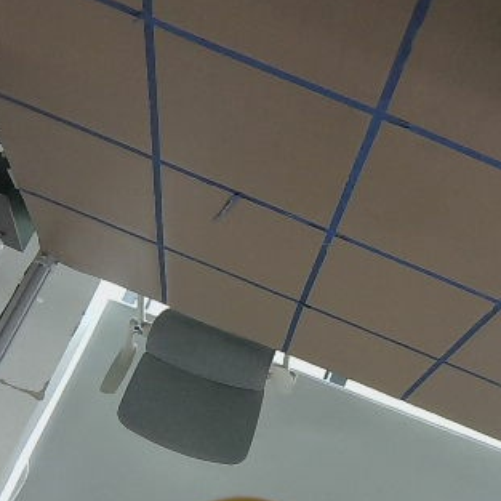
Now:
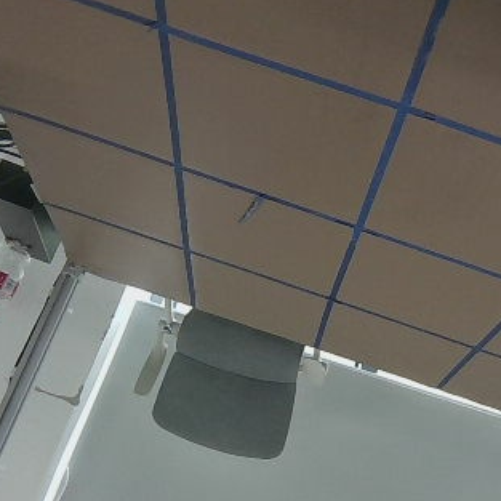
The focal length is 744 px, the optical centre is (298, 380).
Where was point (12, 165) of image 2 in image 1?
out of view
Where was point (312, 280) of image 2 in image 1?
[283, 283]
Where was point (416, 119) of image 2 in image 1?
[391, 126]
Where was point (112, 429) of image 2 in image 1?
[76, 426]
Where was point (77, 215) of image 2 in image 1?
[53, 203]
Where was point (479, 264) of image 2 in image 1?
[446, 276]
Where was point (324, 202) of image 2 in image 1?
[298, 204]
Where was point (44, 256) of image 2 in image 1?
[16, 244]
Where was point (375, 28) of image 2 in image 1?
[355, 33]
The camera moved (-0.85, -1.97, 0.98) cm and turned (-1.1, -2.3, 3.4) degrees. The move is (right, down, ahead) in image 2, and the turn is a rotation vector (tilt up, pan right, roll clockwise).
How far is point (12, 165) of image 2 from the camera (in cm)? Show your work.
Match in image 1: out of view, so can't triangulate
Depth ≈ 122.1 cm
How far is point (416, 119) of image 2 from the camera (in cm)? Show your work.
Match in image 1: (391, 126)
Lens distortion: small
With the camera's turn undone = (391, 126) rotated by (1.1, 2.3, -3.4) degrees = (406, 102)
Parallax in y = 102 - 119 = -17 px
Pixels from centre = 102 - 380 = -278 px
Depth = (focal length * move down - pixels from centre * move ahead) / parallax = (744 * (-1.97) - (-278) * 0.98) / (-17) = (-1465.68 - (-272.44)) / (-17) = -1193.24 / (-17) = 70.2 cm
